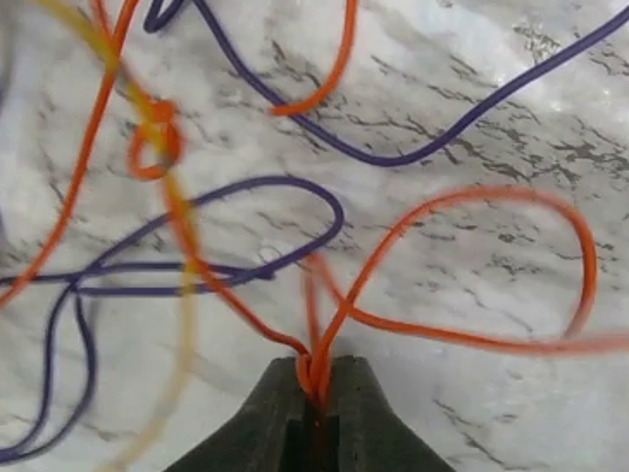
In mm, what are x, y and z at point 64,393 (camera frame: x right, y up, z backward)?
(-59, -37, -160)

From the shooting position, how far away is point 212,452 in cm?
9.0

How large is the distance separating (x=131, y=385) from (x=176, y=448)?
0.74 inches

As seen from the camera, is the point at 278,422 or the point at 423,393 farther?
the point at 423,393

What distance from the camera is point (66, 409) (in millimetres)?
160

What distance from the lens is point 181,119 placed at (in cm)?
14.4

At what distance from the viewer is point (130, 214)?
0.149 m

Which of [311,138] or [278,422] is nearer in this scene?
[278,422]

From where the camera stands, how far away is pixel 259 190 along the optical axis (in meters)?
0.146

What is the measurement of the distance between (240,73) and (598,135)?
0.245 feet

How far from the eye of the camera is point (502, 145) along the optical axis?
140 mm

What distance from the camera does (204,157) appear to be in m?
0.145

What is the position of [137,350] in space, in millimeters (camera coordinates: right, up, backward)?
(-40, -26, -156)

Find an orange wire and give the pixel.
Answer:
(502, 192)

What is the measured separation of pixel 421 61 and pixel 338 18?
1.9cm

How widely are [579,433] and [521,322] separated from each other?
0.031 meters

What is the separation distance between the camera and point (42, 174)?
14.9cm
